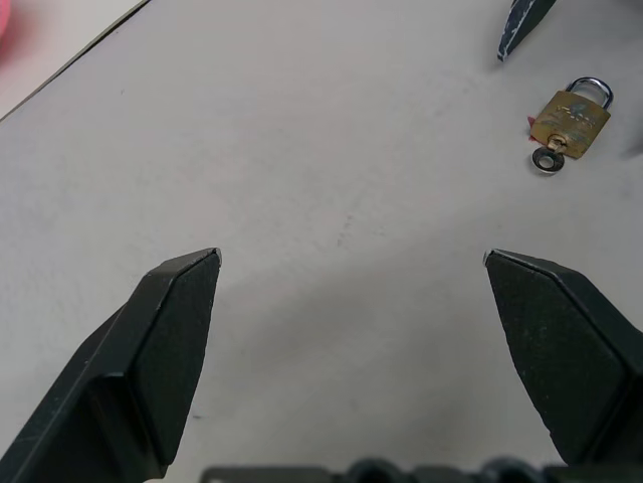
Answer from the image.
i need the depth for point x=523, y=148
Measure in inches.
6.6

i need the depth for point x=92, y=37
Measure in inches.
8.4

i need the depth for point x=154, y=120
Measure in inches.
7.3

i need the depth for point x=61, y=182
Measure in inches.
6.8

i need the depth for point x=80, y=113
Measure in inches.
7.5

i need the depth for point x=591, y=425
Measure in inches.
2.6

